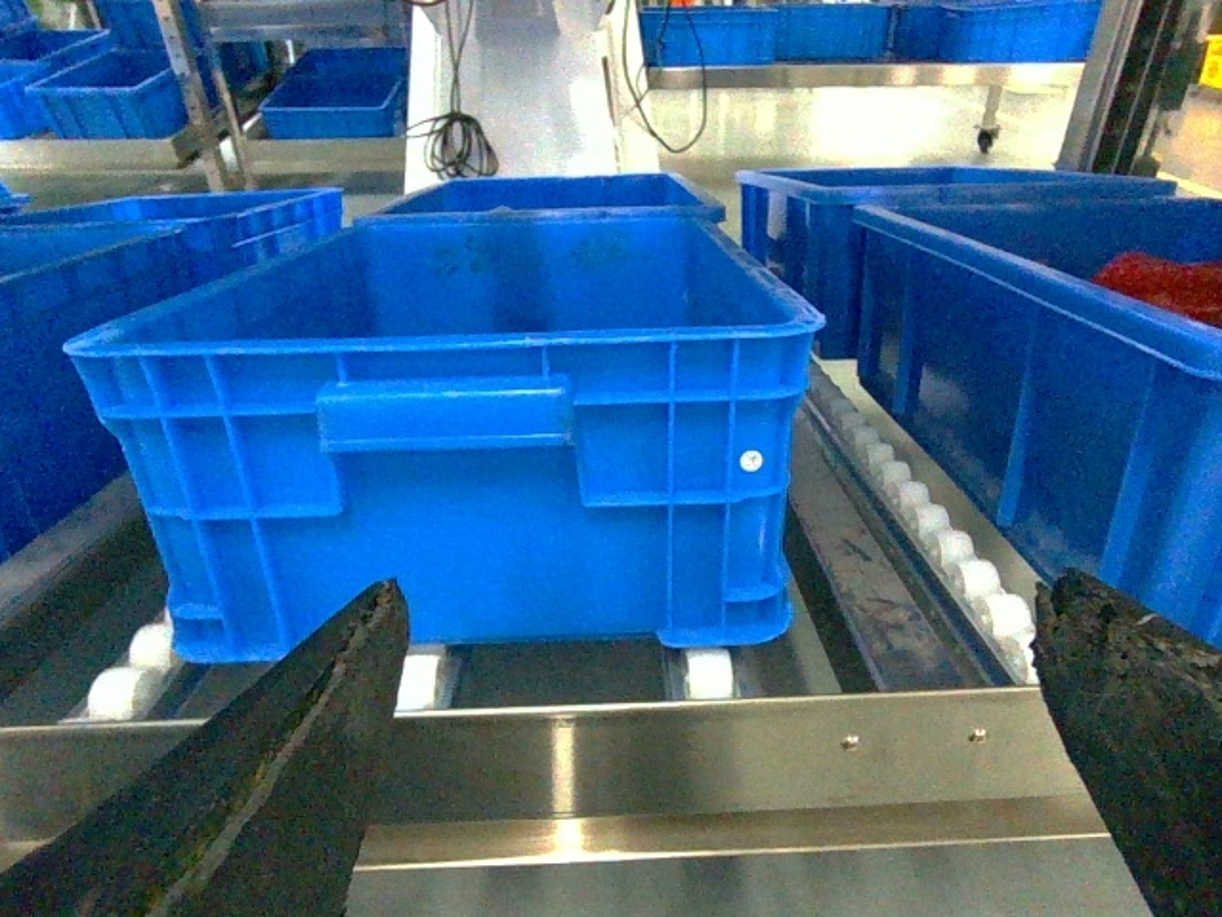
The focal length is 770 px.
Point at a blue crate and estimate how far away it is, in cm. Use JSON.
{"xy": [506, 411], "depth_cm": 30.7}
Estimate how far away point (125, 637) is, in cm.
45.0
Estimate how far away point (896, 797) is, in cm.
33.2
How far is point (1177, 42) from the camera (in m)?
0.926
